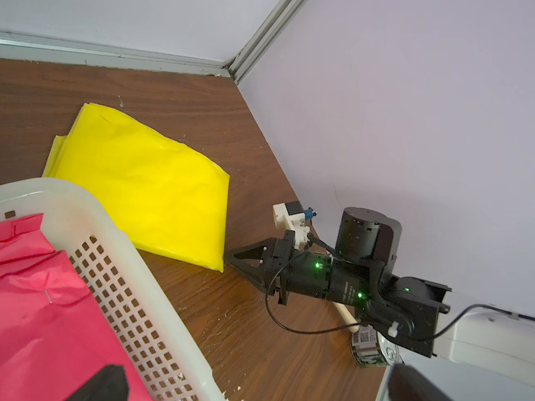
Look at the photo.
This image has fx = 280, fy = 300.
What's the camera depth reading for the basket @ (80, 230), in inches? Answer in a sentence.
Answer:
I'd estimate 9.2 inches.
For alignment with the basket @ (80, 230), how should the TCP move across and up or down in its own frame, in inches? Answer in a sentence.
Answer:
You'd move 5.8 inches left and 1.3 inches down.
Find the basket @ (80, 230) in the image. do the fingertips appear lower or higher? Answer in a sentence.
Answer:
In the image, the fingertips appear lower than the basket @ (80, 230).
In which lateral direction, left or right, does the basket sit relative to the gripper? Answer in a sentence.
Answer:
Pretty sure it's left.
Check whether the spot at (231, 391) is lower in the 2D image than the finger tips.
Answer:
Yes.
